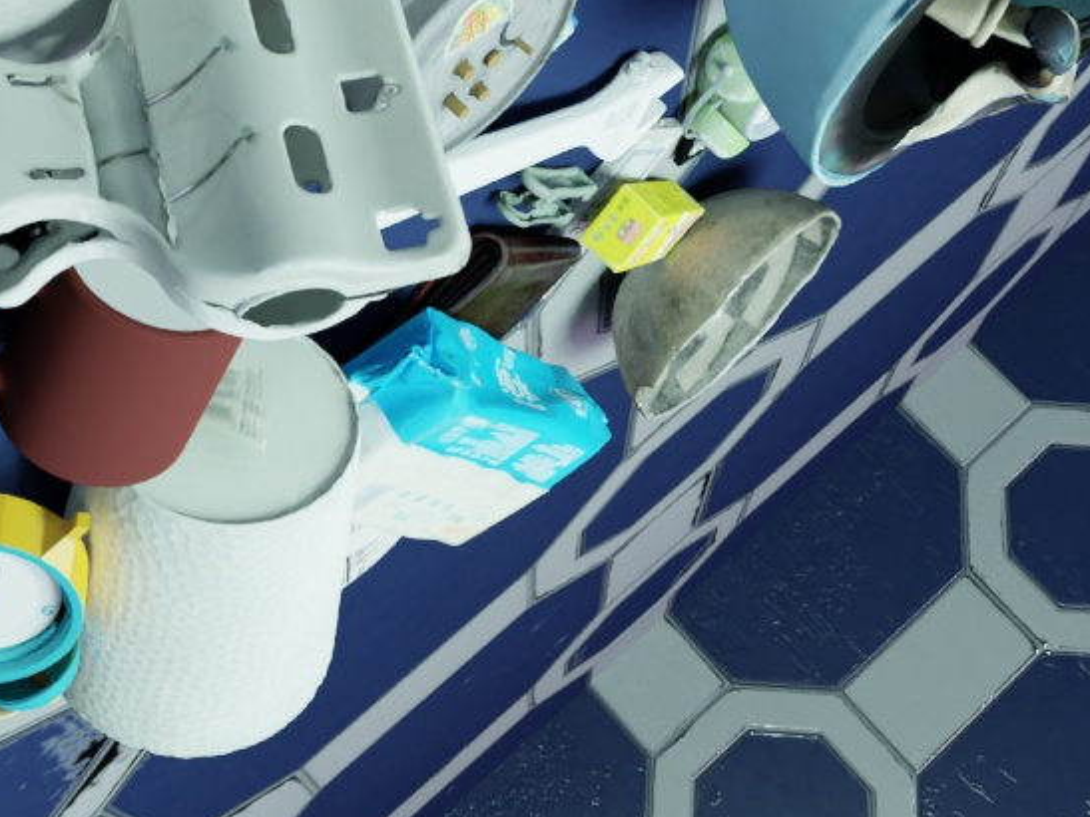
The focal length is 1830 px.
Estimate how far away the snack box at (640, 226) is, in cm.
103.5
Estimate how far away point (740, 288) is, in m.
1.125
